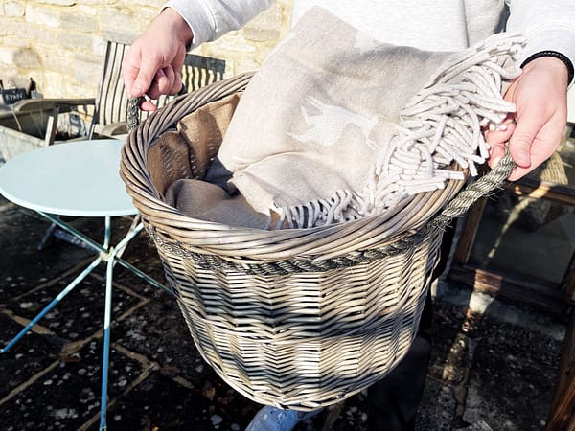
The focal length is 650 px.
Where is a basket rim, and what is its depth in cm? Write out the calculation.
Position in the image: (264, 238)
Edge pixels: (120, 167), (462, 213)
Span in the image = √((462 - 120)² + (213 - 167)²) = 345 px
Real span ≈ 43.6 cm
Distance = focal length × real span / span in the image = 650 × 43.6 / 345 = 82.1 cm
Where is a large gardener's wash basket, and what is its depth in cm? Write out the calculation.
Position in the image: (290, 275)
Edge pixels: (121, 171), (414, 332)
Span in the image = √((414 - 121)² + (332 - 171)²) = 334 px
Real span ≈ 46.6 cm
Distance = focal length × real span / span in the image = 650 × 46.6 / 334 = 90.7 cm
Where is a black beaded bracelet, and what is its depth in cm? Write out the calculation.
Position in the image: (555, 56)
Edge pixels: (529, 56), (574, 71)
Span in the image = √((574 - 529)² + (71 - 56)²) = 47 px
Real span ≈ 6.4 cm
Distance = focal length × real span / span in the image = 650 × 6.4 / 47 = 88.5 cm
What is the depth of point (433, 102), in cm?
94.3
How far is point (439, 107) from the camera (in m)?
0.933
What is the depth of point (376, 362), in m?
1.014
